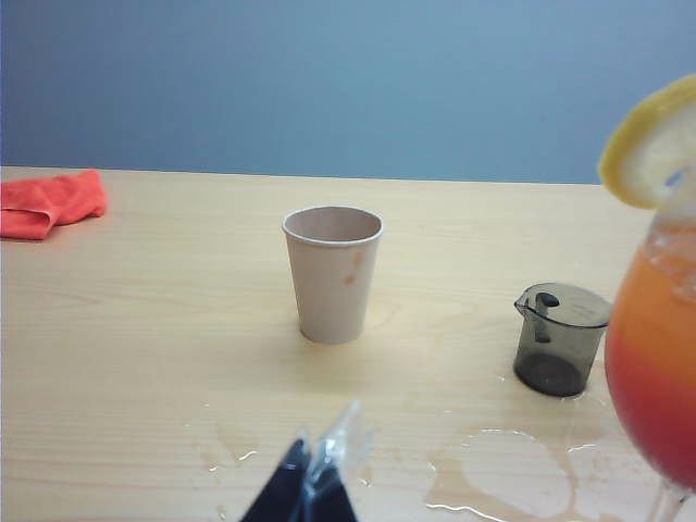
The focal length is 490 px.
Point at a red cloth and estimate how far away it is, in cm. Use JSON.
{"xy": [37, 203], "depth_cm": 56.1}
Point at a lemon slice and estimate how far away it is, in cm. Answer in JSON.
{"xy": [650, 146], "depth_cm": 14.6}
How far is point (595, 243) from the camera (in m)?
0.586
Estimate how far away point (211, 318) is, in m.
0.419
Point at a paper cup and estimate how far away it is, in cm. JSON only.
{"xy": [332, 287], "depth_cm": 36.2}
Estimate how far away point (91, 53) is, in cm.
70.3
